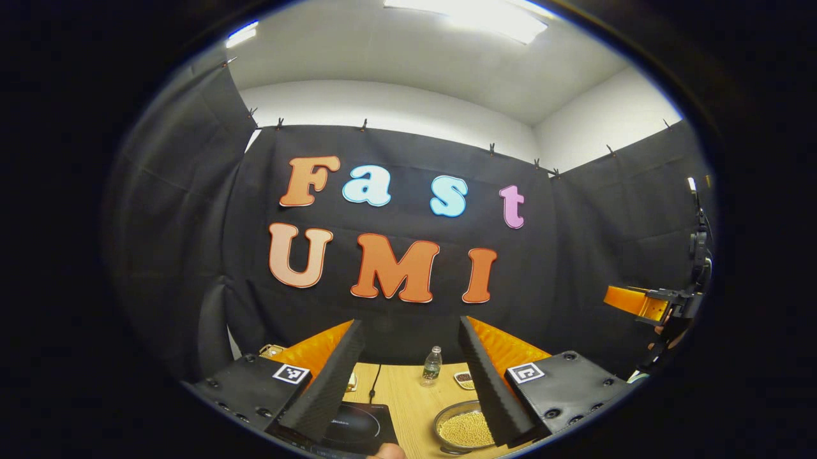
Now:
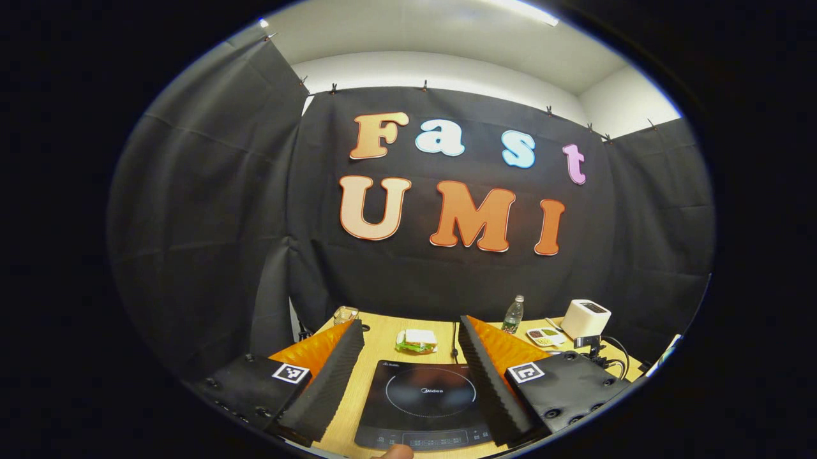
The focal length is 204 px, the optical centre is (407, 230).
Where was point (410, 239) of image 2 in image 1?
[332, 289]
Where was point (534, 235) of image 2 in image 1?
[461, 285]
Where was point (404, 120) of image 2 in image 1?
[336, 165]
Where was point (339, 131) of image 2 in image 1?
[275, 172]
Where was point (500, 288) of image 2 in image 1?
[426, 337]
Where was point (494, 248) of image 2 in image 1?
[416, 299]
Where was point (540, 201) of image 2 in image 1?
[469, 250]
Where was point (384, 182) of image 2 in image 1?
[308, 232]
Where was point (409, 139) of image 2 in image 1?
[337, 187]
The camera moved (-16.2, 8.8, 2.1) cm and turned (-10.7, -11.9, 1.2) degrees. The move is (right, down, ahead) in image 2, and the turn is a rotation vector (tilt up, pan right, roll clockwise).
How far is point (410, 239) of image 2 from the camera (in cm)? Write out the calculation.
In image 1: (332, 289)
Lens distortion: too large to triangulate
Depth by eye ≈ 89.5 cm
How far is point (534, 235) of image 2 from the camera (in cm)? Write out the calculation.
In image 1: (461, 285)
Lens distortion: too large to triangulate
Depth by eye ≈ 82.7 cm
